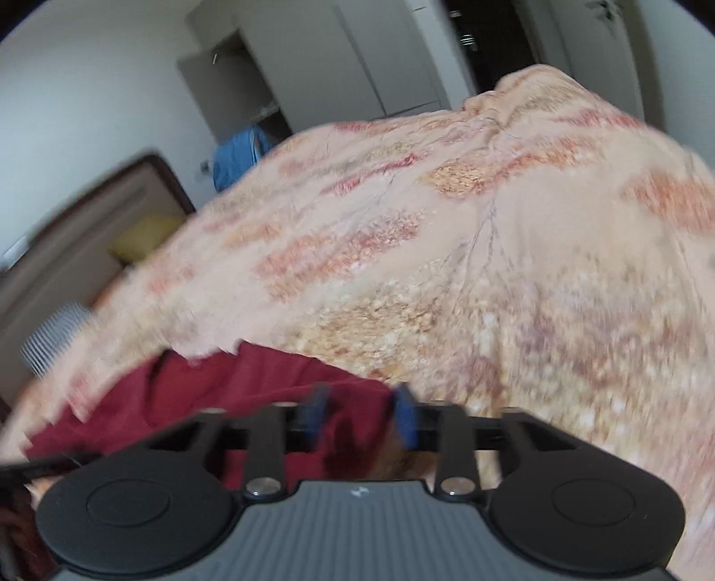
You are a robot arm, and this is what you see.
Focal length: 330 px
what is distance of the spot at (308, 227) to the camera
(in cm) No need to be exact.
57 centimetres

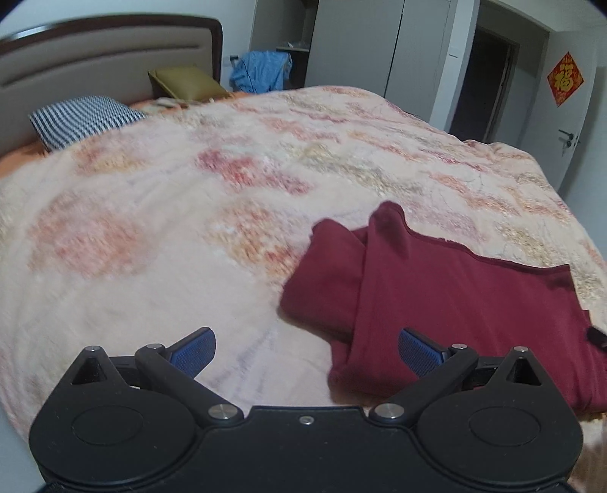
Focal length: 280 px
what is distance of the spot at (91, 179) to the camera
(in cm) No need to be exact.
40 centimetres

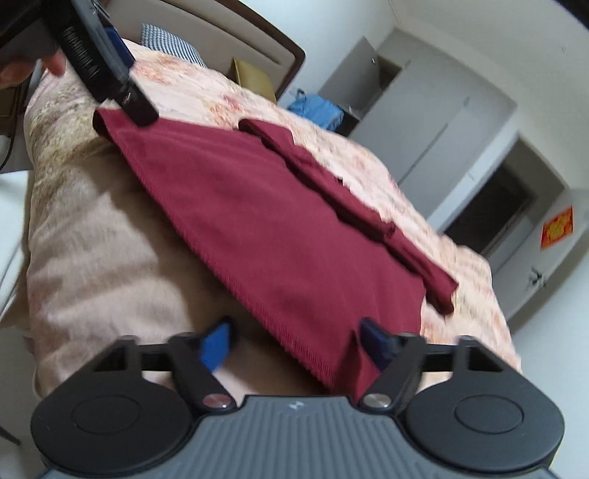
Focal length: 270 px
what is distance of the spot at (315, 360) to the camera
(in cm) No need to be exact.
13 centimetres

